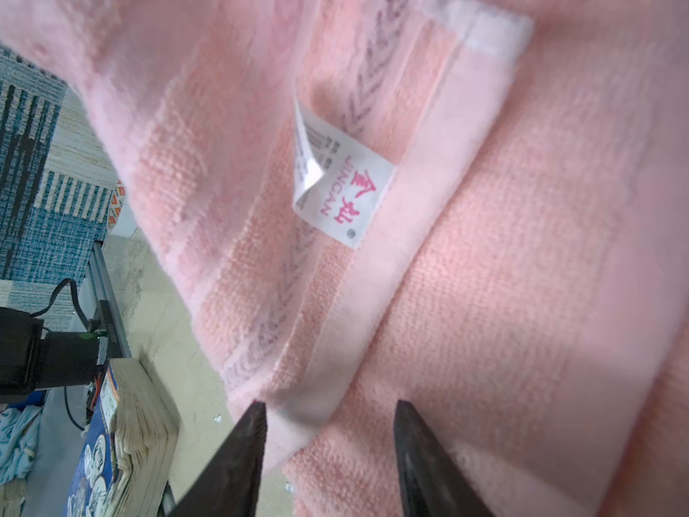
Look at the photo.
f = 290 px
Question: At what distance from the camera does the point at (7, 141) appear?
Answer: It's 45.6 centimetres away.

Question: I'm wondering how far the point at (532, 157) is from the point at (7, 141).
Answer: Just about 73.9 centimetres.

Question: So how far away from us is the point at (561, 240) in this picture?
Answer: Estimated at 7.4 centimetres.

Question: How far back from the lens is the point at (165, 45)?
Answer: 6.7 centimetres.

